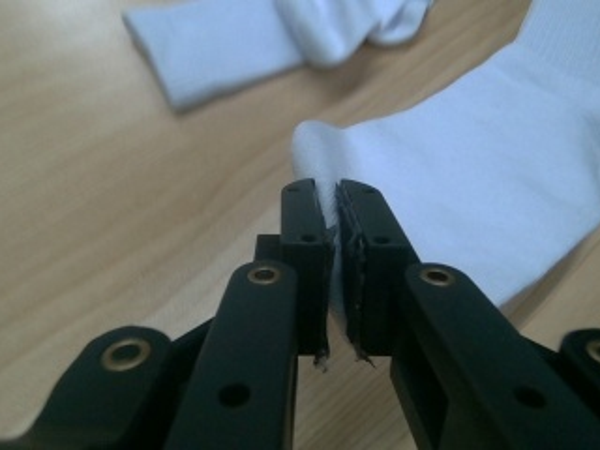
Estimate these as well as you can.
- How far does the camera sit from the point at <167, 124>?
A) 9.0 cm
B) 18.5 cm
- B
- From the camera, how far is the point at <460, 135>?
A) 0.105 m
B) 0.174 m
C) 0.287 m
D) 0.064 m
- B
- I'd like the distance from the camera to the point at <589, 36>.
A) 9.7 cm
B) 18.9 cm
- B
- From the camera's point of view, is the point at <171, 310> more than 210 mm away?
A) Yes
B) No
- B
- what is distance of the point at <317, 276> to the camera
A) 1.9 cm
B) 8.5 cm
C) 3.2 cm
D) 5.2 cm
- B
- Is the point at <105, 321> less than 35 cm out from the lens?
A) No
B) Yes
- B
